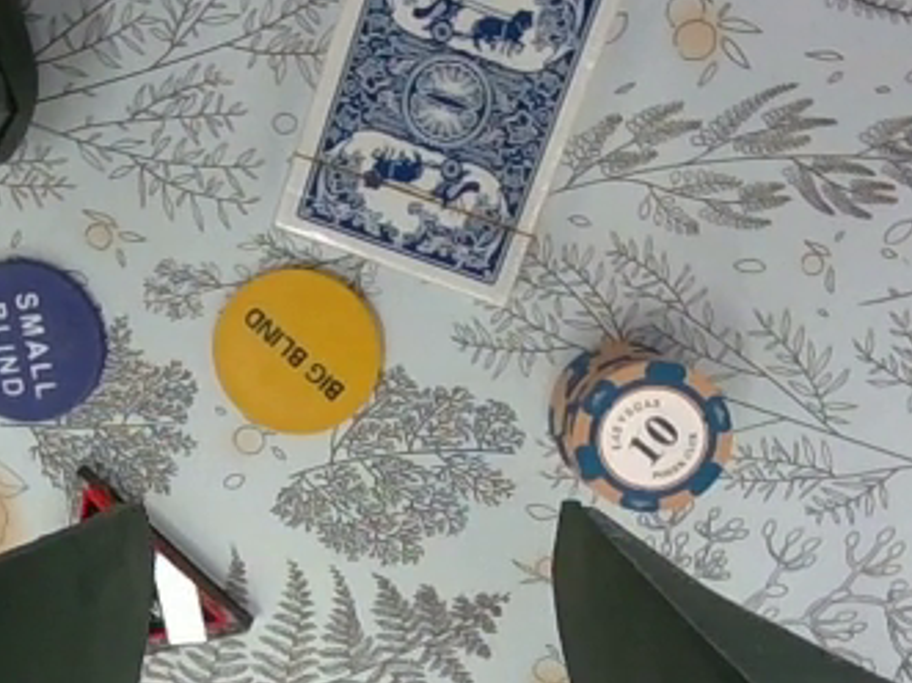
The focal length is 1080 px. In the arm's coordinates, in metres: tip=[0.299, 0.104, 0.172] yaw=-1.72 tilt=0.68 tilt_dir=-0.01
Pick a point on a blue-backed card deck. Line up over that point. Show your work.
Blue-backed card deck: pixel (453, 89)
Going straight down, the gripper lands at: (414, 347)
Gap right in the picture ≈ 0.010 m
Gap up in the picture ≈ 0.069 m
Picture right, in the arm's axes = (cos(yaw), sin(yaw)) = (cos(-1.72), sin(-1.72)) = (-0.149, -0.989)
Picture up, in the arm's axes = (-sin(yaw), cos(yaw)) = (0.989, -0.149)
Move = gap right × picture right + gap up × picture up = 0.010 × (-0.149, -0.989) + 0.069 × (0.989, -0.149) = (0.067, -0.020) m
New position = tip + move = (0.299, 0.104) + (0.067, -0.020) = (0.366, 0.084) m
Length of the move = √(0.067² + (-0.020)²) = 0.070 m
Already lined up (within 0.02 m)? 0.070 ≥ 0.02, so no
